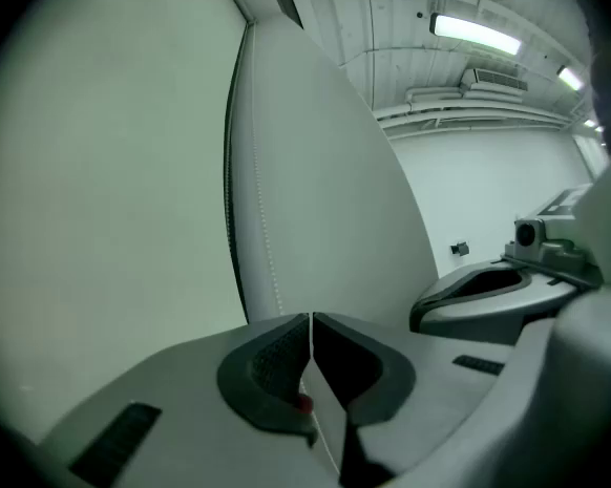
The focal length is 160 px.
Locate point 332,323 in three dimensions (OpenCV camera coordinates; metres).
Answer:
(0.015, 0.046, 0.086)

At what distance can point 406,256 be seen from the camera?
0.15 metres

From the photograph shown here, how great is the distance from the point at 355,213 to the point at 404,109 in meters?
2.02

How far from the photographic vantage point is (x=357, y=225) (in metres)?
0.17

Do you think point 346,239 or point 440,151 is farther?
point 440,151

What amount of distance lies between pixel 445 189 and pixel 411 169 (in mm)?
539

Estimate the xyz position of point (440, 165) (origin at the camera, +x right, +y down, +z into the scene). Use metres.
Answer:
(1.748, -1.010, 1.526)

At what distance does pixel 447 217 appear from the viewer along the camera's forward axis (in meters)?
1.56

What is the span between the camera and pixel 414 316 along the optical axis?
0.273ft

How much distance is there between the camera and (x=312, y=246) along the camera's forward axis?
0.18m

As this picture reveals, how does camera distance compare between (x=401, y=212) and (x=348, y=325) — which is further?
(x=401, y=212)

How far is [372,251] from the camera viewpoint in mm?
157

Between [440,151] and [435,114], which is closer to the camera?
[435,114]

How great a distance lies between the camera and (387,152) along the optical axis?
0.17 m

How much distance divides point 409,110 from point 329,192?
2.02 metres

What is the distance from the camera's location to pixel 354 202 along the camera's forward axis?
16.9 cm

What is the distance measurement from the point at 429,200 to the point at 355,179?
208.8 cm

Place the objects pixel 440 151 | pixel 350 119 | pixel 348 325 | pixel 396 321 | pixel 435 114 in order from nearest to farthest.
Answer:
pixel 348 325 → pixel 396 321 → pixel 350 119 → pixel 435 114 → pixel 440 151

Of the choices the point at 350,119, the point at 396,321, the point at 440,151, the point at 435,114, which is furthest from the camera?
the point at 440,151

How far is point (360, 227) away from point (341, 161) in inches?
3.51

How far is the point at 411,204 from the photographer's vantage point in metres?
0.15

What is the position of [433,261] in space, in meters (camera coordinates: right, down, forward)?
(0.133, 0.020, 0.138)

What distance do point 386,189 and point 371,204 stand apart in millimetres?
26
